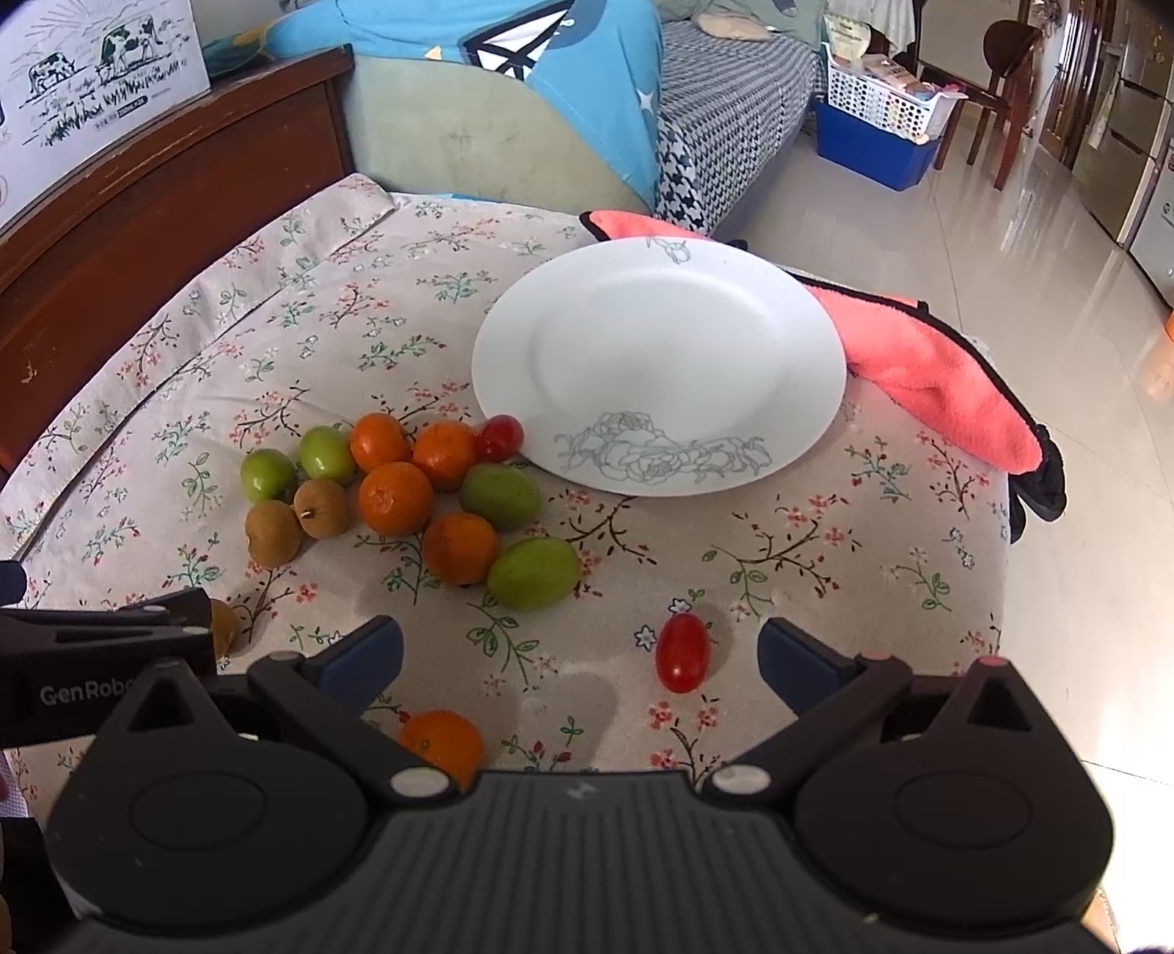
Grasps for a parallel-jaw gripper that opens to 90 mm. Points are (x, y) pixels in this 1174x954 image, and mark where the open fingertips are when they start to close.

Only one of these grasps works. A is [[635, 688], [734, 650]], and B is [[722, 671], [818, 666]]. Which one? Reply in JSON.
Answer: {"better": "A", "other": "misses"}

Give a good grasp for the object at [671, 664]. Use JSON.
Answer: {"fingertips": [[629, 656], [732, 655]]}

